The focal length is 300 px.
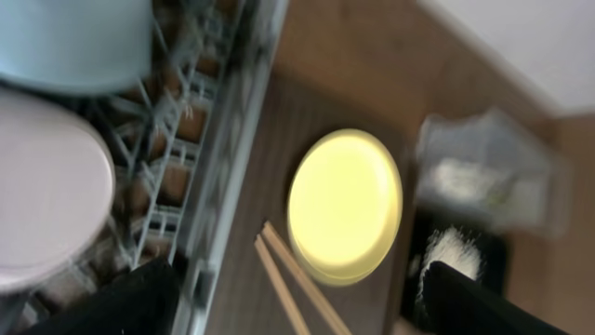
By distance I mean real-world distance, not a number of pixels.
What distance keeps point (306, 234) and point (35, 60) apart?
0.289m

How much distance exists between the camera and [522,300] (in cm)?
69.3

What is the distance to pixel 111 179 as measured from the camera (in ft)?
0.666

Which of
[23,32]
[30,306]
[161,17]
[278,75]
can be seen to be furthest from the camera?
[278,75]

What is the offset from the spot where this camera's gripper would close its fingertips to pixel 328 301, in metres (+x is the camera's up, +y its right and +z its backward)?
(-0.137, 0.037, -0.288)

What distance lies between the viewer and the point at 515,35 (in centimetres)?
56.6

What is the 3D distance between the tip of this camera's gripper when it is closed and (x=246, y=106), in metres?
0.158

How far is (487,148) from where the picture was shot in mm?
511

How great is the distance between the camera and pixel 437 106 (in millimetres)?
519

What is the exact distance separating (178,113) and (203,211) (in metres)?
0.097

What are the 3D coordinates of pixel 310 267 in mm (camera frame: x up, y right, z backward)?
(-122, 13, -369)

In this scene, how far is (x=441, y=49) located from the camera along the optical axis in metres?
0.528

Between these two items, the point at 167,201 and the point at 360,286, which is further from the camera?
the point at 360,286

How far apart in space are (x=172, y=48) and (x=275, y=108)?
0.121 metres

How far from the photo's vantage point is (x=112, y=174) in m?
0.205

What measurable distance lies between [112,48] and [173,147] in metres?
0.111

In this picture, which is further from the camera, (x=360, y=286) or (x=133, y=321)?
(x=360, y=286)

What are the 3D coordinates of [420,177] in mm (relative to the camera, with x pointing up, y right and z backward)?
(-15, 189, -473)

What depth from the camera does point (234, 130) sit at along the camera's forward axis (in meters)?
0.251

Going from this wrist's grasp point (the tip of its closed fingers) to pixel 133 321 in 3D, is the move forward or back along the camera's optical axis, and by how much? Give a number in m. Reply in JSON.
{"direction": "back", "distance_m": 0.019}

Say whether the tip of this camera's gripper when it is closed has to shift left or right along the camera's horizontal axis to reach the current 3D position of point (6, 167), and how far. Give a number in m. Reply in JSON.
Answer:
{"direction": "left", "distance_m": 0.138}

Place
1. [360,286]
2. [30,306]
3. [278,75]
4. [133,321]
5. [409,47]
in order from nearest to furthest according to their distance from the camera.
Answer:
[133,321]
[30,306]
[278,75]
[360,286]
[409,47]

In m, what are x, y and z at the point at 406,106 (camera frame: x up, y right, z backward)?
(0.096, 0.168, -0.475)

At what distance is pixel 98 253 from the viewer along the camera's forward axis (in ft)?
0.811

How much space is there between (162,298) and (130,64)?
166 millimetres

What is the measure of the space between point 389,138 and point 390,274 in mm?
202

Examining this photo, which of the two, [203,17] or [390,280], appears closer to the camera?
[203,17]
